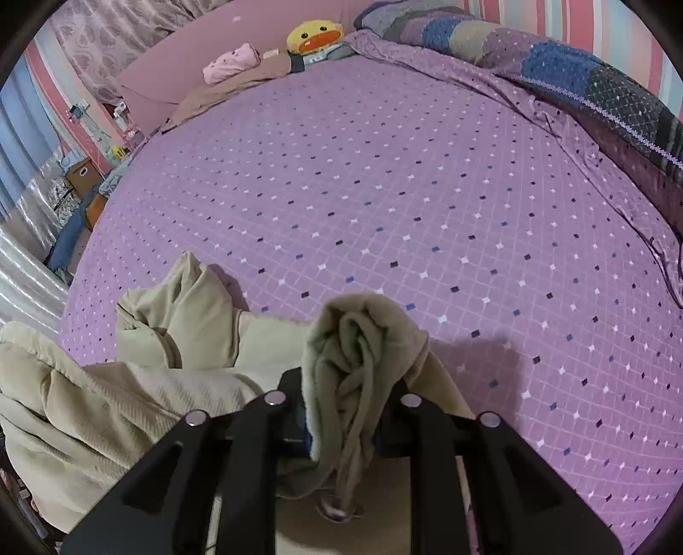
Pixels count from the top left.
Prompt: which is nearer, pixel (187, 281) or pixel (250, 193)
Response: Pixel (187, 281)

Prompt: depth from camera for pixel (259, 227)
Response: 0.354 metres

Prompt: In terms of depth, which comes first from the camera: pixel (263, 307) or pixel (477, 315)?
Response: Pixel (477, 315)

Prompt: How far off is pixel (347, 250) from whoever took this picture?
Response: 0.300 metres

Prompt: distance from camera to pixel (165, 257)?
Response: 0.382 metres

